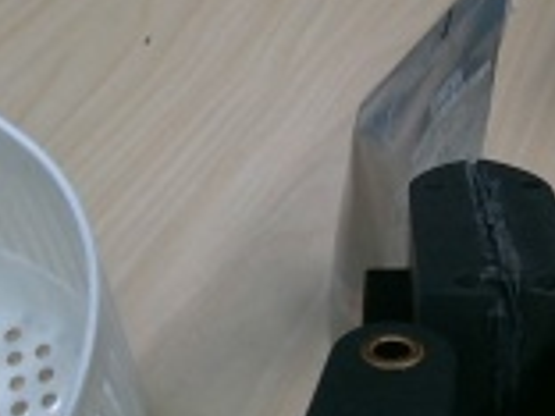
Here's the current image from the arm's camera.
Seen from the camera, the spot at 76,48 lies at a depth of 34.4 cm.
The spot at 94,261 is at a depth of 16.4 cm.
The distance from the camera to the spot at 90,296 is 16.0 cm.
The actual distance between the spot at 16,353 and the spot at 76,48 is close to 13.9 cm.
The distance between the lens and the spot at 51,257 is 23.2 cm.
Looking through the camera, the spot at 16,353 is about 26.4 cm away.
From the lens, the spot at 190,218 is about 29.3 cm away.
